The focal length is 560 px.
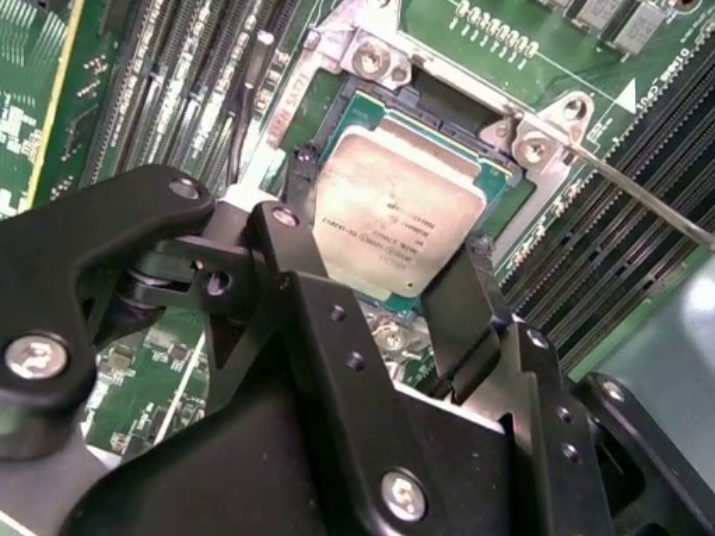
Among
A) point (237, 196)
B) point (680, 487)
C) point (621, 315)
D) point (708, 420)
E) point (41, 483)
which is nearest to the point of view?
point (41, 483)

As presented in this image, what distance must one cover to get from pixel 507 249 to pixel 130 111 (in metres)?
0.11

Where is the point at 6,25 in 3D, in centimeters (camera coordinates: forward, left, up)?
(12.8, 8.4, 5.8)

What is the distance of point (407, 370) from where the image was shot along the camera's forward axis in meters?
0.19

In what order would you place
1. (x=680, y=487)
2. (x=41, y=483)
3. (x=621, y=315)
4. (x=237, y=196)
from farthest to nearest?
(x=621, y=315)
(x=237, y=196)
(x=680, y=487)
(x=41, y=483)

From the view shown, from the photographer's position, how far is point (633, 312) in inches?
6.71

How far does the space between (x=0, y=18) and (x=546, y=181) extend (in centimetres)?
14.1

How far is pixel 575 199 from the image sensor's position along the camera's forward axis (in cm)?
15.0

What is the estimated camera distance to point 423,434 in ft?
0.28

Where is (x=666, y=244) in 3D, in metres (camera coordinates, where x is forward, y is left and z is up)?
(0.158, -0.087, 0.007)

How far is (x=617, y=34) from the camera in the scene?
0.12m

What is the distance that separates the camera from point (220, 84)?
0.13 m

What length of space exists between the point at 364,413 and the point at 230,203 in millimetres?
65

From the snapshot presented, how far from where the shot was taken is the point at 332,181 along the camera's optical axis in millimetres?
141

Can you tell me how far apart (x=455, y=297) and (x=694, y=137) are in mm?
71

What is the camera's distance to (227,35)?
12.8cm

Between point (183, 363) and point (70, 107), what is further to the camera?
point (183, 363)

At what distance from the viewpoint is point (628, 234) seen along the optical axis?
0.16 meters

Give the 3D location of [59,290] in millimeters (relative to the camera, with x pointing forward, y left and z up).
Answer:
(71, 39, -3)

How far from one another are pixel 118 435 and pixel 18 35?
143 millimetres

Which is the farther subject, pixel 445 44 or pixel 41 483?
pixel 445 44

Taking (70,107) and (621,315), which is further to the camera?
(621,315)
